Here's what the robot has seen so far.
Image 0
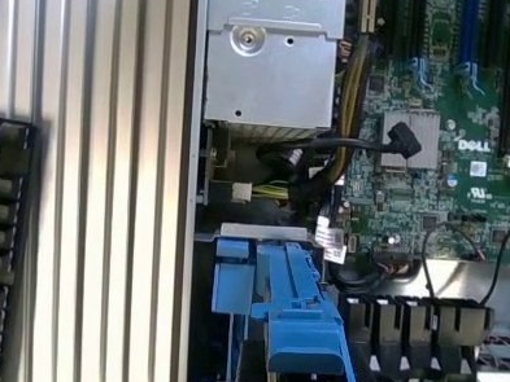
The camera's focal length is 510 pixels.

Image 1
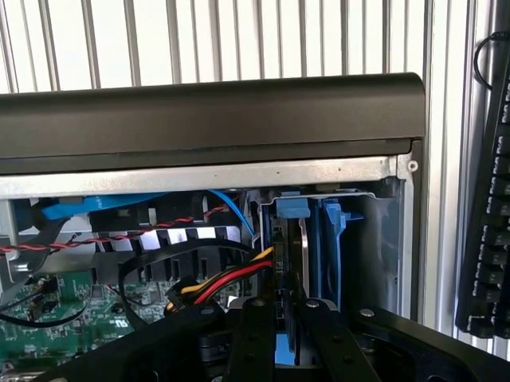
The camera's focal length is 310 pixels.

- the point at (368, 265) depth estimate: 206mm
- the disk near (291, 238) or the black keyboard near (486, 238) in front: the disk
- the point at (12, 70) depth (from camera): 304mm
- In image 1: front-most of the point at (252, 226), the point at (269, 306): the point at (269, 306)
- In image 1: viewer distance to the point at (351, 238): 212mm
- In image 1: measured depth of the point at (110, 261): 229mm
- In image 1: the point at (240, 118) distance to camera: 139mm
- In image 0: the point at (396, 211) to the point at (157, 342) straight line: 225mm
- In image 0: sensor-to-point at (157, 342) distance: 423mm
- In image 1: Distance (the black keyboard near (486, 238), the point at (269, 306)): 295mm
